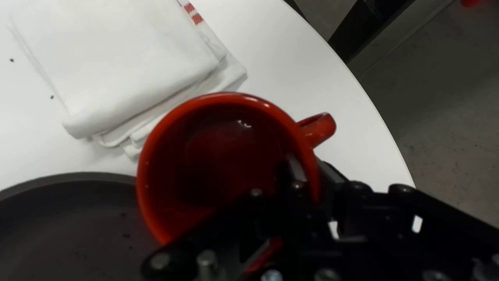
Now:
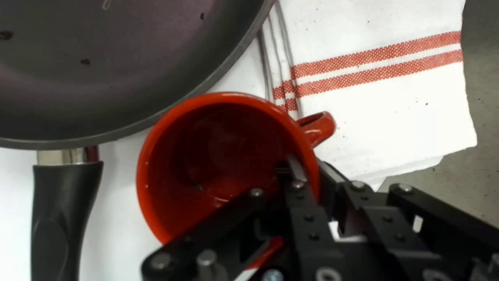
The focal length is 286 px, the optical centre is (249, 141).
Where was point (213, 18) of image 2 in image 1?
out of view
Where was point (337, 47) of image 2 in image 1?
out of view
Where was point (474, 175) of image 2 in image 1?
out of view
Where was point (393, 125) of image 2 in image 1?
out of view
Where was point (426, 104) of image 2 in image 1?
out of view
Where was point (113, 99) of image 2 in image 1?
out of view
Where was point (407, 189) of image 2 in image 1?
on the gripper
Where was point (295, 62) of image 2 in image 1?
out of view
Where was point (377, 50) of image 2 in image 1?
out of view
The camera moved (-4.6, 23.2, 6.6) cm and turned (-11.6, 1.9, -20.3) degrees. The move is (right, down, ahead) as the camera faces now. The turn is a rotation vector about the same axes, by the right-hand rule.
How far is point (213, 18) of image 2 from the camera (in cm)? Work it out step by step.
In image 1: out of view, so can't triangulate
Estimated depth ≈ 22.1 cm
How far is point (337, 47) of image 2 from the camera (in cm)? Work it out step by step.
In image 1: out of view, so can't triangulate
Estimated depth ≈ 22.2 cm
